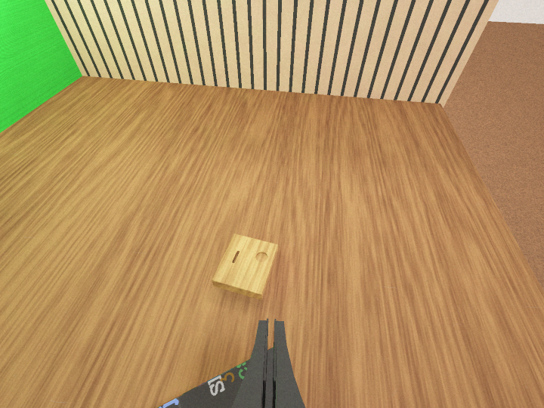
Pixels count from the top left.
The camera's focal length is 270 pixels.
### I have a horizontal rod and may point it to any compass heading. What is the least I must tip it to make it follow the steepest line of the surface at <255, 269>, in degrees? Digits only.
0

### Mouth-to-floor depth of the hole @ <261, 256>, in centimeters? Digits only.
0.5

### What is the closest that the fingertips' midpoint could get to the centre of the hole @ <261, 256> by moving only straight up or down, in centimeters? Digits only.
16.8

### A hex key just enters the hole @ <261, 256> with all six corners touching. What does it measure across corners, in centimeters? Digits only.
1.7

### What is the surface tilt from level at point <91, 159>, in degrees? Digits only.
0

